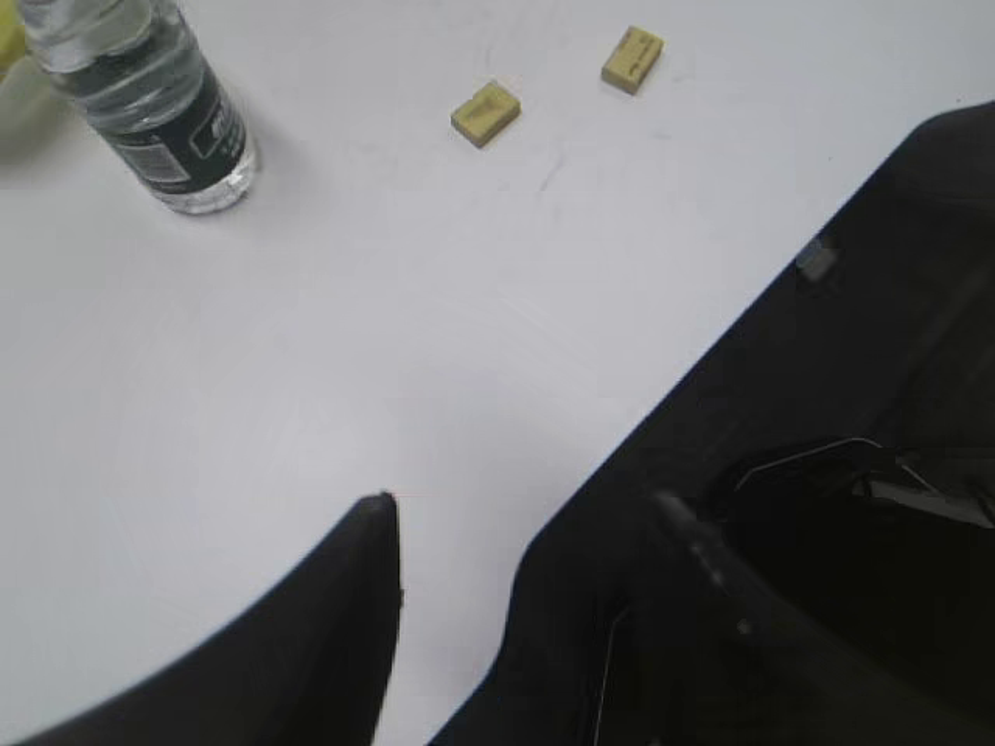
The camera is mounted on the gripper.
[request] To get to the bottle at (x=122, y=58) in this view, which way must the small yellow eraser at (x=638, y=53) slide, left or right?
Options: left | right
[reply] left
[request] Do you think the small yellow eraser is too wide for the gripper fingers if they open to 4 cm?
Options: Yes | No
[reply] No
